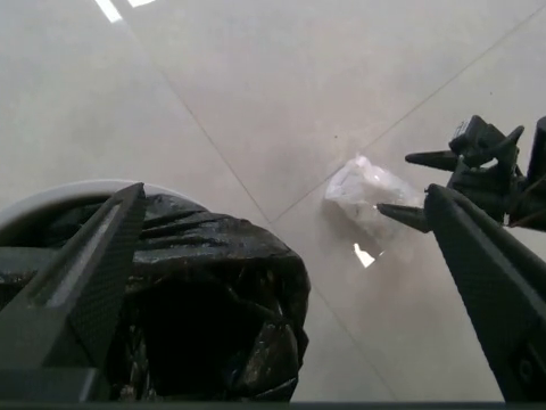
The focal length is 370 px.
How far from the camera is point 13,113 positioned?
0.44m

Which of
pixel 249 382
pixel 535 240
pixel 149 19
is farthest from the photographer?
pixel 535 240

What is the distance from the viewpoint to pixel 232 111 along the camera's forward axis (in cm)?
52.9

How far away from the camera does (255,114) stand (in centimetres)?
53.9

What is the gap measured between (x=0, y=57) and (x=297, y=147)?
404 millimetres

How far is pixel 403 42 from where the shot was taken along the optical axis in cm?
62.9

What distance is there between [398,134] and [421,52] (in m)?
0.15

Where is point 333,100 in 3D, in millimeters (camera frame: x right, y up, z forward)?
(94, 162, 581)

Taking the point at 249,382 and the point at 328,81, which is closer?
the point at 249,382

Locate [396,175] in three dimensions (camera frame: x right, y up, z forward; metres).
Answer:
(0.194, 0.046, 0.592)

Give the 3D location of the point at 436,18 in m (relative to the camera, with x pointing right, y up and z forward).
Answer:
(0.284, 0.325, 0.654)

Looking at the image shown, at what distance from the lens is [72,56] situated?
1.532 feet

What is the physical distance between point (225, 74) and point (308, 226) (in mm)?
251

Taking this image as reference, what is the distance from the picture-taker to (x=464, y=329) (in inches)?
24.78

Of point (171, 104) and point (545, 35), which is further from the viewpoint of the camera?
point (545, 35)

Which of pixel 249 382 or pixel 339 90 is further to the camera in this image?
pixel 339 90

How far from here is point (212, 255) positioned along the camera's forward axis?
0.23 metres

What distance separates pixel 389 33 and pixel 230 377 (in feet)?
1.94

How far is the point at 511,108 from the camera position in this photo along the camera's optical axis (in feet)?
2.29

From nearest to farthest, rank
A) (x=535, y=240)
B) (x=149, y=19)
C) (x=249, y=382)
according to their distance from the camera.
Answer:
(x=249, y=382)
(x=149, y=19)
(x=535, y=240)

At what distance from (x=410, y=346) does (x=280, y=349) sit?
416 millimetres

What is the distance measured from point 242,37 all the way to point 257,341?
1.469 ft

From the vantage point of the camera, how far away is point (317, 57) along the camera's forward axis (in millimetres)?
577
